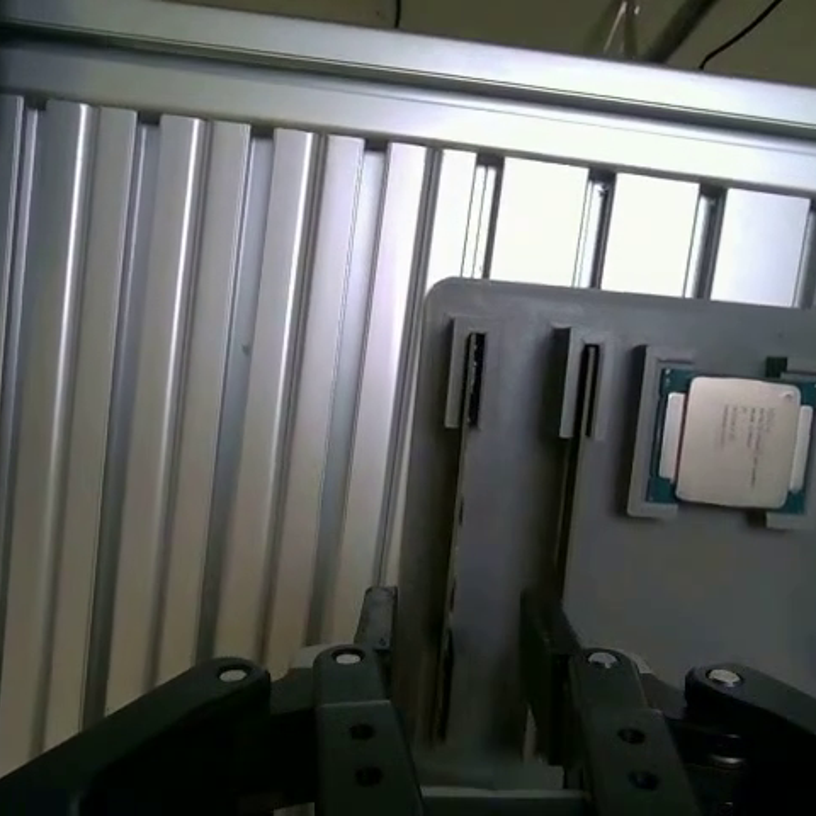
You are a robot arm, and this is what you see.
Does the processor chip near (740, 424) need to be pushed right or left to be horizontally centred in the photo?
left
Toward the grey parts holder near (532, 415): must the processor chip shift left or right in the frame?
left
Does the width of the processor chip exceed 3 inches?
nope
